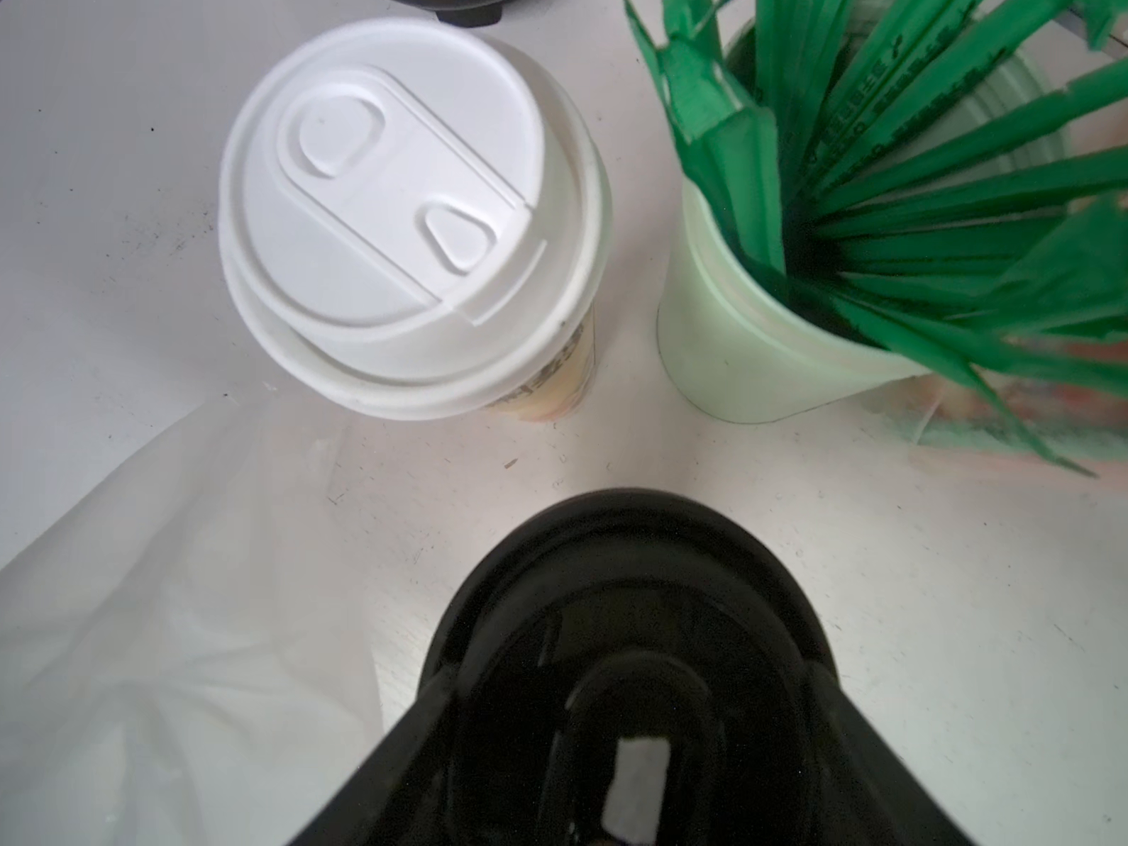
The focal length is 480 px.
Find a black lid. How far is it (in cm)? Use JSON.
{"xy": [633, 570], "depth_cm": 8.8}
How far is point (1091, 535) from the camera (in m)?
0.273
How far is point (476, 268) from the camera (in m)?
0.095
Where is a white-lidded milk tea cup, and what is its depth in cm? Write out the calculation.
Pixel: (396, 215)
Opposite edges: (218, 219), (608, 219)
Apparent span = 608 - 218 = 390 px
Actual span: about 8.2 cm
Distance from the camera = focal length * actual span / apparent span = 480 * 8.2 / 390 = 10.1 cm
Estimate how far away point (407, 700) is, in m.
0.260
